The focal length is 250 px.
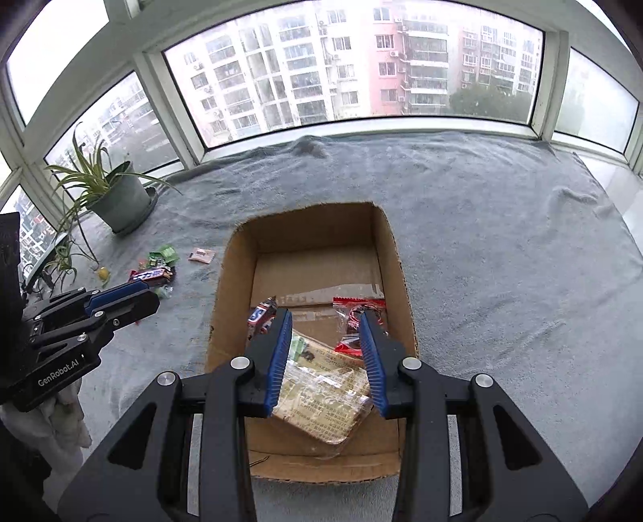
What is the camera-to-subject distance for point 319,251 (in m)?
0.31

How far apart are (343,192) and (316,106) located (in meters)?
0.24

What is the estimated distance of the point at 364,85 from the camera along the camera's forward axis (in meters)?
0.42

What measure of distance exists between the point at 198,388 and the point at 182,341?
0.839 ft

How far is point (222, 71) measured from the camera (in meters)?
0.38

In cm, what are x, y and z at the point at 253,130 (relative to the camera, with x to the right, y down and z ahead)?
(-15.8, -28.2, 50.1)

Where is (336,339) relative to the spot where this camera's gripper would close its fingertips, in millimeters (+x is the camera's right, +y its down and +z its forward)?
(12, 51, 114)

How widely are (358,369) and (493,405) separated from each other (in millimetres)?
148

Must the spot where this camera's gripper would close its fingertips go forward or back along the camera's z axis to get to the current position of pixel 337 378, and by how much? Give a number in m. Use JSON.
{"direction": "forward", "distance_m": 0.055}

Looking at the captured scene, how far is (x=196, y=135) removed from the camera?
0.48 meters

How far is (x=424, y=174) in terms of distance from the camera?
374 millimetres

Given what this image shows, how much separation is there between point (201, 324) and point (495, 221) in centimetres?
42.7

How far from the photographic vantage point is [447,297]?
0.817 feet

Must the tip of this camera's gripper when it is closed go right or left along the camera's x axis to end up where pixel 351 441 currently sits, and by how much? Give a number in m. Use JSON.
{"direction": "right", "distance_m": 0.025}

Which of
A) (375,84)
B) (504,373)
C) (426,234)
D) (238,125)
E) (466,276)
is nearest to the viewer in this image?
(504,373)

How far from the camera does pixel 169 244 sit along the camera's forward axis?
38.1cm

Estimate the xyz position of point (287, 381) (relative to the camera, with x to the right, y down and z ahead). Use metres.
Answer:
(-0.029, 0.105, 0.184)

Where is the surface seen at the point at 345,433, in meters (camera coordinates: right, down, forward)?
(0.018, 0.139, 0.156)

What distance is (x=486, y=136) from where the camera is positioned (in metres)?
0.42

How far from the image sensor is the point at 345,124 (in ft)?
1.57

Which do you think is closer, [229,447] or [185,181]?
[229,447]

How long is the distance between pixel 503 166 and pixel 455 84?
0.21 meters

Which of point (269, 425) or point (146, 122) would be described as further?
point (146, 122)

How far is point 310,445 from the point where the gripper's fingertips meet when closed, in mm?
129

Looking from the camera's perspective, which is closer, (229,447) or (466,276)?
(229,447)

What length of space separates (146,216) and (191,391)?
0.54 meters

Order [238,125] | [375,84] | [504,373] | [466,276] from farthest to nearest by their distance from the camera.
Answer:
[238,125], [375,84], [466,276], [504,373]
